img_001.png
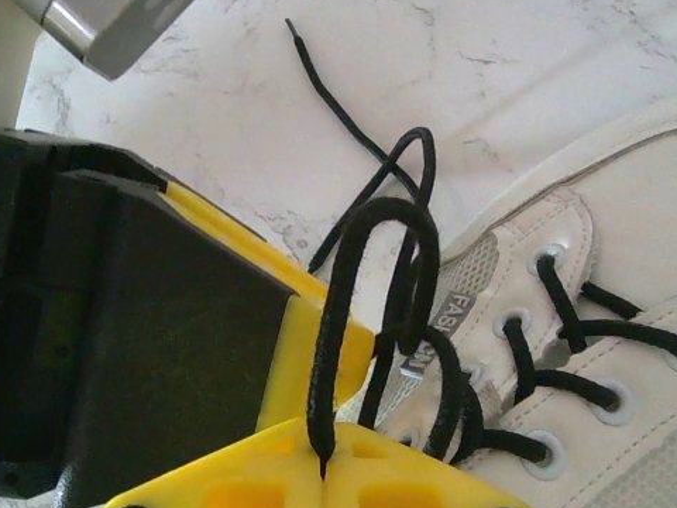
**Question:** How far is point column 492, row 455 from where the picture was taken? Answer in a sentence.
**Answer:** Point column 492, row 455 lies at roughly 13.2 centimeters from the camera.

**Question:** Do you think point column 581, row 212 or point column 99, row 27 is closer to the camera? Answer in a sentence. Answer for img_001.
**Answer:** Of point column 99, row 27 and point column 581, row 212, the one nearer the lens is point column 99, row 27.

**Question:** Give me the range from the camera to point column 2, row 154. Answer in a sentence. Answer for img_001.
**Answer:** The distance between the lens and point column 2, row 154 is 9.2 centimeters.

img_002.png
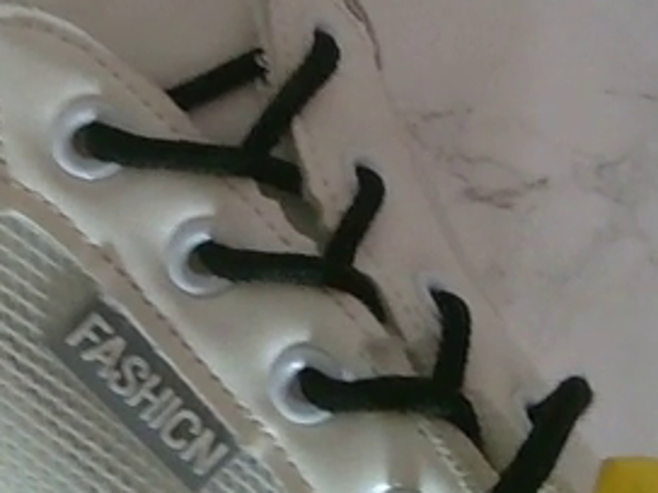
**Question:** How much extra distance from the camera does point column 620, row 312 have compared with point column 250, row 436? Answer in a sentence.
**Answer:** Measured from the camera, point column 620, row 312 sits behind point column 250, row 436 by 14.2 centimeters.

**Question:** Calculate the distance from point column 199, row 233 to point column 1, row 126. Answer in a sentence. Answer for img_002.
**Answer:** Measured in 3D, the distance from point column 199, row 233 to point column 1, row 126 is 2.6 centimeters.

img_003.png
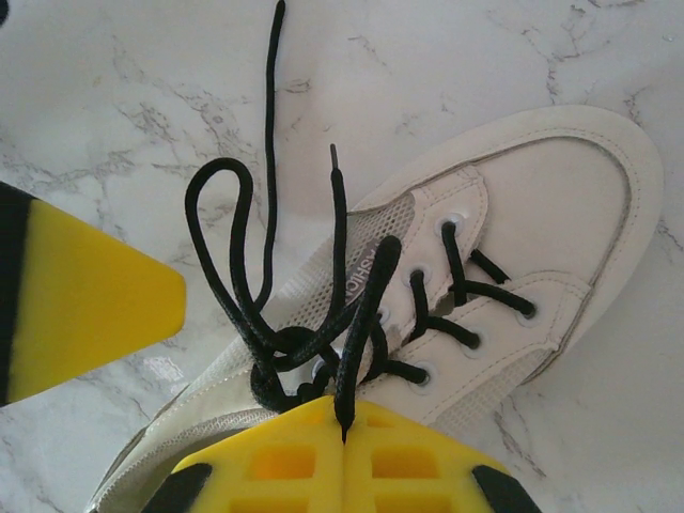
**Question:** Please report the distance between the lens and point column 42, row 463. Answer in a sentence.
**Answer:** From the lens, point column 42, row 463 is about 20.2 centimeters away.

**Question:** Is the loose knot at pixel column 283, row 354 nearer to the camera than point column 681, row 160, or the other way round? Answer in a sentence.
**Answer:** Depth-wise, of point column 681, row 160 and the loose knot at pixel column 283, row 354, the nearer is the loose knot at pixel column 283, row 354.

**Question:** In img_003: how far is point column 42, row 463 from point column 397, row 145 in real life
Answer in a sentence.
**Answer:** A string stretched from point column 397, row 145 to point column 42, row 463 would measure 22.9 centimeters.

